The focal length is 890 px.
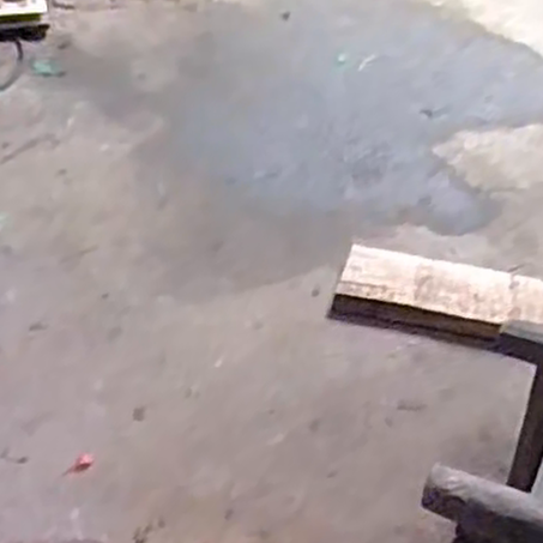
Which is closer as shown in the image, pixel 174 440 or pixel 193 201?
pixel 174 440

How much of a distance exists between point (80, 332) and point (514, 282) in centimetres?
69.3

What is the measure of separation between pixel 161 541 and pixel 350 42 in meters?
1.374

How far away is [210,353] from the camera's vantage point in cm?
137.9

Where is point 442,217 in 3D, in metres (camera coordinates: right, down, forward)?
(0.306, -0.096, 1.575)

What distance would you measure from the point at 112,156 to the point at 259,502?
78.5 centimetres

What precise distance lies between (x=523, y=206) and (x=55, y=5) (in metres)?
1.069

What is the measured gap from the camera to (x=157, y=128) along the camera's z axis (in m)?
1.702

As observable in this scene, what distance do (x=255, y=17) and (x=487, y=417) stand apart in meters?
1.267

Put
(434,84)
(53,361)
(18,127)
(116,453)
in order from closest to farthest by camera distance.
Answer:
(116,453) → (53,361) → (18,127) → (434,84)

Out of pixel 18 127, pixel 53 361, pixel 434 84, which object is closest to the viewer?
pixel 53 361

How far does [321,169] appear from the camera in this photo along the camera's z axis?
179.6cm

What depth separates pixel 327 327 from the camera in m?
1.396

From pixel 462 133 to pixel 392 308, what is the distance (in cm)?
60.7

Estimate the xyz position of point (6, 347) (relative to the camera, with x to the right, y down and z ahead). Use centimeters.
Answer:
(-41.1, 12.0, 142.4)

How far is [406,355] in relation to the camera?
4.436 ft

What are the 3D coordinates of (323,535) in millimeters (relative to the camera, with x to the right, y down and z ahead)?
(66, 344, 1131)

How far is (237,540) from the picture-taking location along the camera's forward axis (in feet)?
3.704

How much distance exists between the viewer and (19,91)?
1.770 meters

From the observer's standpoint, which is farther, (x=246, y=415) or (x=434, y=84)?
(x=434, y=84)

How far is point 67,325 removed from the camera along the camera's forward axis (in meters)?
1.446

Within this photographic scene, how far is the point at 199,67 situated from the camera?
2.002 meters

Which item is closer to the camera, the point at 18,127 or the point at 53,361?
the point at 53,361
